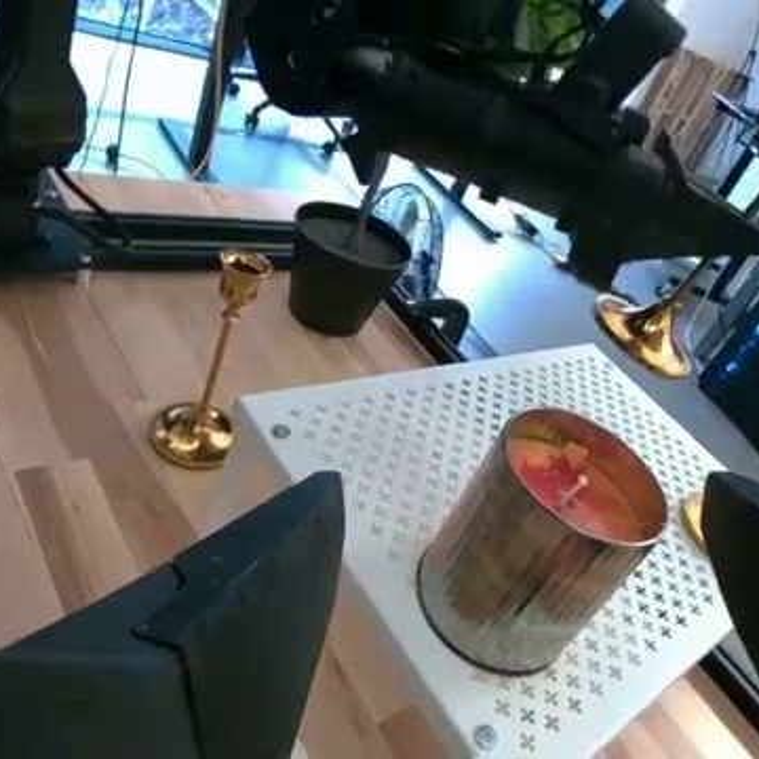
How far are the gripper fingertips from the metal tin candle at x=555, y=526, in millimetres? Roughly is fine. It measures 142 millimeters.
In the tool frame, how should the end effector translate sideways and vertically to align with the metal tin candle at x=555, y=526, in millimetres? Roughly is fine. Move the gripper 19 millimeters to the right and 80 millimeters down.
